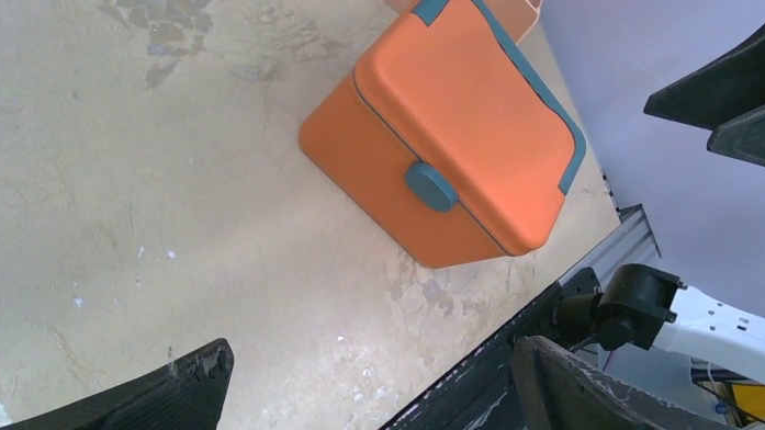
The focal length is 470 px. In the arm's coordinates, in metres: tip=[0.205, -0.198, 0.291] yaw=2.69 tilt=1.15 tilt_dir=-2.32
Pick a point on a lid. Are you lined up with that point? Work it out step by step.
Lid: pixel (449, 82)
Spot straight below the gripper: (200, 363)
Gap right in the picture: about 0.130 m
Gap up in the picture: about 0.213 m
Picture right, in the arm's axes = (cos(yaw), sin(yaw)) = (cos(2.69), sin(2.69)) = (-0.900, 0.436)
Picture up, in the arm's axes = (-sin(yaw), cos(yaw)) = (-0.436, -0.900)
Move = gap right * picture right + gap up * picture up = 0.130 * (-0.900, 0.436) + 0.213 * (-0.436, -0.900) = (-0.210, -0.135) m
Goal = tip + move = (0.205, -0.198) + (-0.210, -0.135) = (-0.005, -0.333) m
Distance to move = sqrt((-0.210)^2 + (-0.135)^2) = 0.250 m
Lined up (within 0.02 m)? 0.250 >= 0.02, so no
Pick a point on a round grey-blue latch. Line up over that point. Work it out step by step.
Round grey-blue latch: pixel (427, 181)
Spot straight below the gripper: (200, 363)
Gap right in the picture: about 0.131 m
Gap up in the picture: about 0.141 m
Picture right, in the arm's axes = (cos(yaw), sin(yaw)) = (cos(2.69), sin(2.69)) = (-0.900, 0.436)
Picture up, in the arm's axes = (-sin(yaw), cos(yaw)) = (-0.436, -0.900)
Move = gap right * picture right + gap up * picture up = 0.131 * (-0.900, 0.436) + 0.141 * (-0.436, -0.900) = (-0.179, -0.070) m
Goal = tip + move = (0.205, -0.198) + (-0.179, -0.070) = (0.026, -0.268) m
Distance to move = sqrt((-0.179)^2 + (-0.070)^2) = 0.192 m
Lined up already (within 0.02 m)? 0.192 >= 0.02, so no
